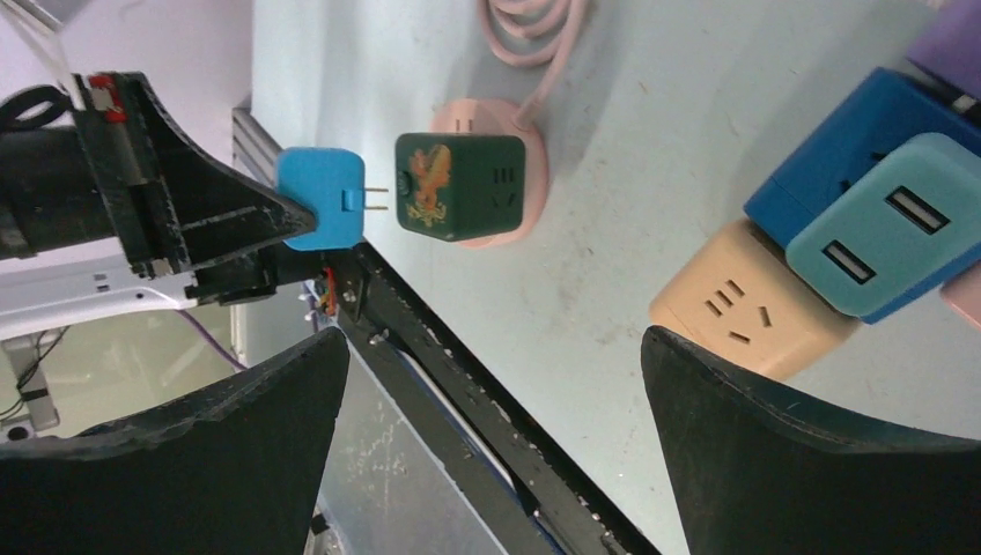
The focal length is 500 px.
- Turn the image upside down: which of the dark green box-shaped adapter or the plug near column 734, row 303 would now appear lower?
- The dark green box-shaped adapter
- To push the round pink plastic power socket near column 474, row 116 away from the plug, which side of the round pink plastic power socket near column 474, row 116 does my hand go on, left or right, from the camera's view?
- Right
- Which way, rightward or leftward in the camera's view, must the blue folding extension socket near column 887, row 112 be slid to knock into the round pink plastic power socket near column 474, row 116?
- Leftward
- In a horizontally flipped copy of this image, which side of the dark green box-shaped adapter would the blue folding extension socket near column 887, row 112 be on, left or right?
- Left
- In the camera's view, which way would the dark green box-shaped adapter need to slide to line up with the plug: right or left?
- Right
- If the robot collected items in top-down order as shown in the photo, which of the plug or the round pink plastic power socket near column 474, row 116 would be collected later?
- The plug
